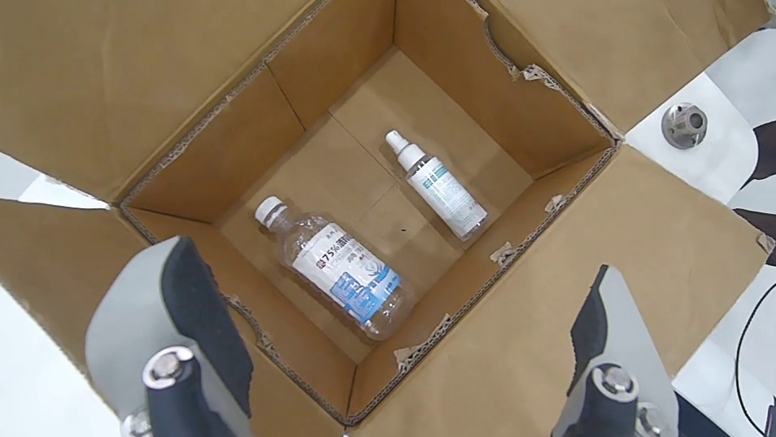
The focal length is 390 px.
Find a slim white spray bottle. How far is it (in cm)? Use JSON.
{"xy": [438, 189], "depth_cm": 40.1}
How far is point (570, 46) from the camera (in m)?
0.280
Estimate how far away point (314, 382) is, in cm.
29.2
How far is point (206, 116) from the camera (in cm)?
27.7
